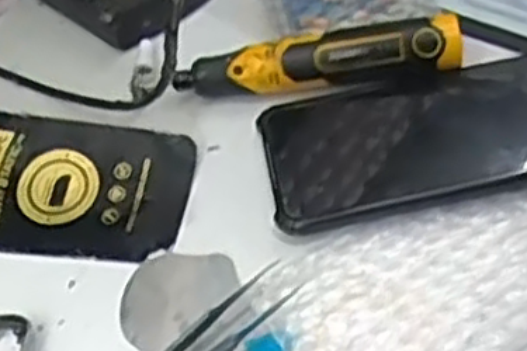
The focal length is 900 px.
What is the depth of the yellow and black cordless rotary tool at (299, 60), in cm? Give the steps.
Edges: (171, 82), (462, 39)
Actual size parallel to the image plane ≈ 14.7 cm
Size in pixels = sqrt((462 - 171)^2 + (82 - 39)^2) = 294 px
Depth = focal length * actual size / size in pixels = 900 * 14.7 / 294 = 45.0 cm
